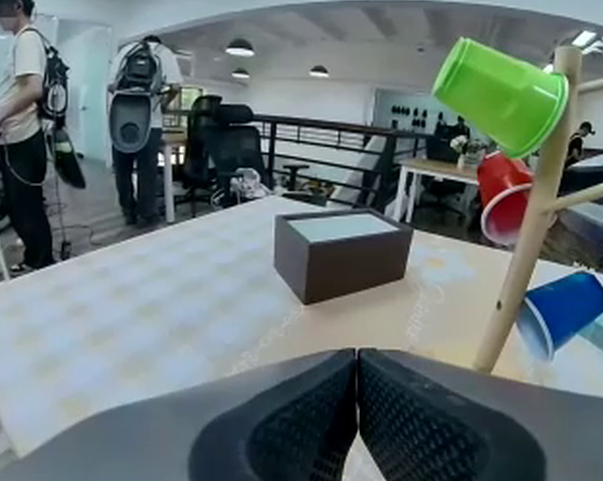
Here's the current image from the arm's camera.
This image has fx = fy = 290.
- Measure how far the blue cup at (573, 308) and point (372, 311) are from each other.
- 26.5 cm
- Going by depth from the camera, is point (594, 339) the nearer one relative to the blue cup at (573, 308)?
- no
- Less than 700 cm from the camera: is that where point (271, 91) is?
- yes
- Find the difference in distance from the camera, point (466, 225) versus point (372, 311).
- 284.4 cm
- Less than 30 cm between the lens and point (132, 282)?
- no
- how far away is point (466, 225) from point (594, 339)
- 337.9 cm
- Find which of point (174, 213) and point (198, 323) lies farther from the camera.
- point (174, 213)
